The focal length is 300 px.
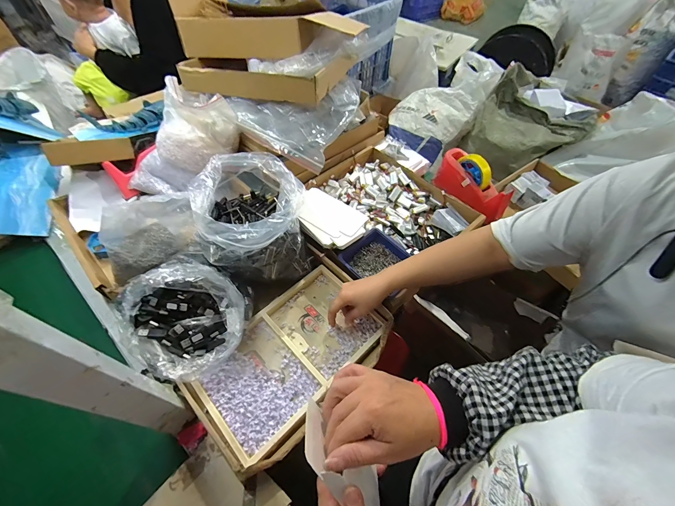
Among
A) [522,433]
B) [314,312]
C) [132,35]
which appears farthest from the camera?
[132,35]

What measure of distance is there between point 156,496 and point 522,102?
72.36 inches

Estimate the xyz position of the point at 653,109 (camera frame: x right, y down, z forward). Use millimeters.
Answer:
(1171, -533, 1108)

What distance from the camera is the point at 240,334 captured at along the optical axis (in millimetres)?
521

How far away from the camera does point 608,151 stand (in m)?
1.288

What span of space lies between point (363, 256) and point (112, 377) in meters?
0.466

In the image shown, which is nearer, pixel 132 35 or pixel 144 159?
pixel 144 159

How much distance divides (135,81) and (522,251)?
1442mm

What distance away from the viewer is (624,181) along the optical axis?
1.299ft

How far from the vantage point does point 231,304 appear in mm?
545

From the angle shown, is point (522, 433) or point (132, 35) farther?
point (132, 35)

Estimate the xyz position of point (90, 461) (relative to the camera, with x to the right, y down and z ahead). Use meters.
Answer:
(-0.384, 0.323, 0.467)

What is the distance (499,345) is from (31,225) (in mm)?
1412

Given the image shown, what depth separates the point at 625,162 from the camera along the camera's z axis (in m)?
1.265

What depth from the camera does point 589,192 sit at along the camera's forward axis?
42.2 cm

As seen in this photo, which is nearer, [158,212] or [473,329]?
[158,212]

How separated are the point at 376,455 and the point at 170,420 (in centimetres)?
34.8

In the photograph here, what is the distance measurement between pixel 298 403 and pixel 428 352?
2.592 ft

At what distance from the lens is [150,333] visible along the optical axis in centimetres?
52.1

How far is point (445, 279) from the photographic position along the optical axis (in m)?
0.545

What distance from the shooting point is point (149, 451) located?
18.86 inches

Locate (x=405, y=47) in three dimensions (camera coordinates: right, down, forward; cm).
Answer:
(41.0, -125.1, 181.1)

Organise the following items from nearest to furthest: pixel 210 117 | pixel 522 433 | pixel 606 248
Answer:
pixel 522 433 → pixel 606 248 → pixel 210 117
